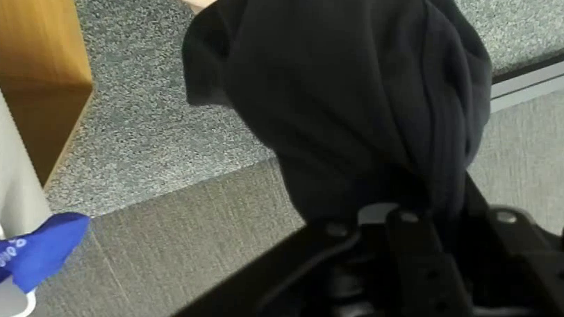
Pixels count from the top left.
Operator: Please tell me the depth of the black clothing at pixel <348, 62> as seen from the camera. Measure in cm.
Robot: 13.7 cm
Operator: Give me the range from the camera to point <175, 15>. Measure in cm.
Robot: 126.7 cm
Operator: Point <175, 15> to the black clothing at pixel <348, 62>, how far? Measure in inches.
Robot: 47.6 in
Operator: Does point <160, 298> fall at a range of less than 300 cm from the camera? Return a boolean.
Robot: true
